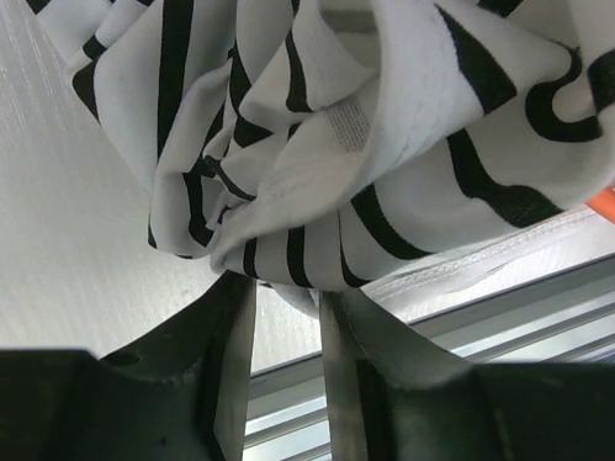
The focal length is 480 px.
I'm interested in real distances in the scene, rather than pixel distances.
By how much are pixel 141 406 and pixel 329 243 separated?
5.2cm

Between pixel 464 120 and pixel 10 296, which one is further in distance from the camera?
pixel 10 296

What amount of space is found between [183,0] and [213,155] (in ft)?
0.101

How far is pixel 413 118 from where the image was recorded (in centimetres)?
6.3

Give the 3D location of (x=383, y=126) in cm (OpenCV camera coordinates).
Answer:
(1.0, -1.3, 6.2)

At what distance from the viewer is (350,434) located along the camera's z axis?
6.8cm

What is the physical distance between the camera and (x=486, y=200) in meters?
0.069

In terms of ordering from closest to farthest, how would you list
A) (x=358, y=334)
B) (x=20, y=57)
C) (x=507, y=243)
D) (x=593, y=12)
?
(x=593, y=12), (x=358, y=334), (x=20, y=57), (x=507, y=243)

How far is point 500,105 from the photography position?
69 mm

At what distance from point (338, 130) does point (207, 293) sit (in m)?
0.053

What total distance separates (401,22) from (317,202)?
1.19 inches

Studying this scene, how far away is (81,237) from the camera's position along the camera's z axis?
14.0 cm

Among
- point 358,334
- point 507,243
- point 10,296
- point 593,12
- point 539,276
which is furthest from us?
point 539,276

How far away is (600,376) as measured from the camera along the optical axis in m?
0.034

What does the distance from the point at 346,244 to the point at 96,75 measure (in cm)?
6.1

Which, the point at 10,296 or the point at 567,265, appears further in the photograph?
the point at 567,265

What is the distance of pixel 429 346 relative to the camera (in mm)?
81

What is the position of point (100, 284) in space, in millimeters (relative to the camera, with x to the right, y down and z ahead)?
(-66, 17, 151)

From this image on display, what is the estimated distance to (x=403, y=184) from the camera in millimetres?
76

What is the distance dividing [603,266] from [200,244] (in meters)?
0.232

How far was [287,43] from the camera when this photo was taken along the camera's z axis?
0.247ft

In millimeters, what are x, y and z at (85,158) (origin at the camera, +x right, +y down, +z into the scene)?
(-60, -20, 127)

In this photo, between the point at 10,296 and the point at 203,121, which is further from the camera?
the point at 10,296
